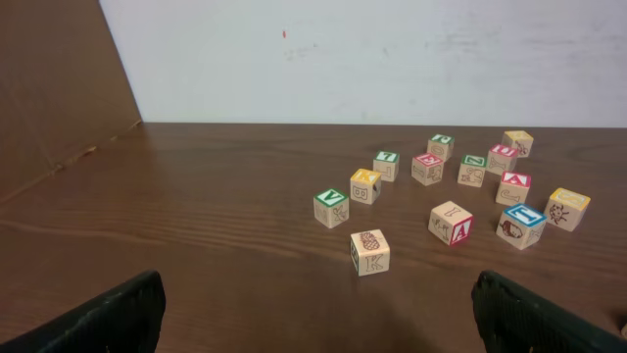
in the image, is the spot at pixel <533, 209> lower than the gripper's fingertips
No.
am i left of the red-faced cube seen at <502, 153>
yes
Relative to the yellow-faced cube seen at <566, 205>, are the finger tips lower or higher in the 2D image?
In the 2D image, the finger tips appear lower than the yellow-faced cube seen at <566, 205>.
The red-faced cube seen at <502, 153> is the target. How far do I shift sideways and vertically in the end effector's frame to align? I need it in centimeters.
Move 25.0 centimeters to the right and 8.6 centimeters down.
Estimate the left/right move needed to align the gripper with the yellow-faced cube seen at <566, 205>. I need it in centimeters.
Close to 26.1 centimeters to the right.
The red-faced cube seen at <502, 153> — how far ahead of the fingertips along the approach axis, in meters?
Estimated 0.325 meters.
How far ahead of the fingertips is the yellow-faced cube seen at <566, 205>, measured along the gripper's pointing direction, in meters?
Looks like 0.211 meters.
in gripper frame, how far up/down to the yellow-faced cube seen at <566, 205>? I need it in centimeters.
Move the gripper 9.8 centimeters down.
